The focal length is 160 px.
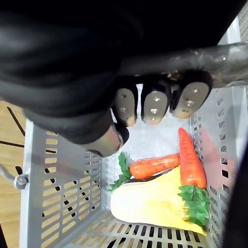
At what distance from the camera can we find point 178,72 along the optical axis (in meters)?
0.076

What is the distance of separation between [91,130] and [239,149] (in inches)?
4.73

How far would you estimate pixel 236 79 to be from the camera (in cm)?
8.0

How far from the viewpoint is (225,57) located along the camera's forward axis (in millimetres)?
71

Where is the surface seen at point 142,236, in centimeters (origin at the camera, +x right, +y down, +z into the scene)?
(2.9, 17.0, 23.0)

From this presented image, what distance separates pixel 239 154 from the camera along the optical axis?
0.403 feet

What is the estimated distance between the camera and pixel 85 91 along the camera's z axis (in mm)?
55

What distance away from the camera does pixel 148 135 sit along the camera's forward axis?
32.8cm

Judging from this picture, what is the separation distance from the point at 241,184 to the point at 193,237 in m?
0.134

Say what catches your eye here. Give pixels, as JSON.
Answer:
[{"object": "pale yellow leafy vegetable", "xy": [154, 204]}, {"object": "grey plastic basket", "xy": [61, 196]}]

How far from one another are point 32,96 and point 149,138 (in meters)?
0.289

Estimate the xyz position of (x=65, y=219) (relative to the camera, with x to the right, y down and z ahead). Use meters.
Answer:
(-0.089, 0.145, 0.233)

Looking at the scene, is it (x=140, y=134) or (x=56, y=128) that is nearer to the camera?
(x=56, y=128)

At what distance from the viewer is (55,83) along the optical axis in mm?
50

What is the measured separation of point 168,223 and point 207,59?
24.3cm

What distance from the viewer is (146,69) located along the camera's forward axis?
0.075 metres

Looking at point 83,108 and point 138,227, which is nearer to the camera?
point 83,108
